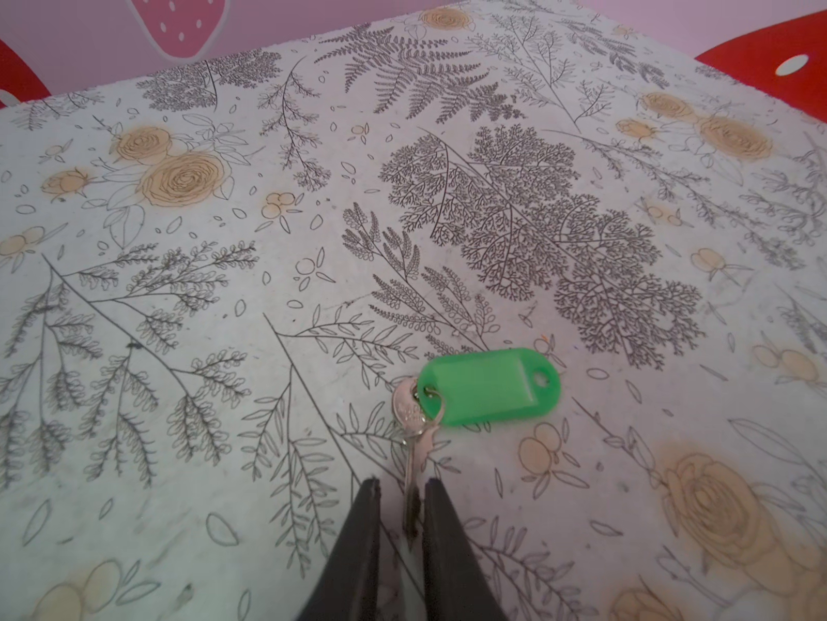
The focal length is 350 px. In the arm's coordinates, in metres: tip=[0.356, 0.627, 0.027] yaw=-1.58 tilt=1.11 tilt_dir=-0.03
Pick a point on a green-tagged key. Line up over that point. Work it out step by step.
Green-tagged key: pixel (416, 425)
Where the gripper would land: (397, 505)
Gap right in the picture ≈ 0.007 m
Gap up in the picture ≈ 0.021 m
Picture right, in the arm's axes = (cos(yaw), sin(yaw)) = (cos(-1.58), sin(-1.58)) = (-0.009, -1.000)
Picture up, in the arm's axes = (-sin(yaw), cos(yaw)) = (1.000, -0.009)
Move = gap right · picture right + gap up · picture up = 0.007 · (-0.009, -1.000) + 0.021 · (1.000, -0.009) = (0.021, -0.007) m
New position = tip + move = (0.356, 0.627) + (0.021, -0.007) = (0.377, 0.620) m
Length of the move = √(0.021² + (-0.007)²) = 0.022 m
Lined up before moving (within 0.02 m)? 0.022 ≥ 0.02, so no
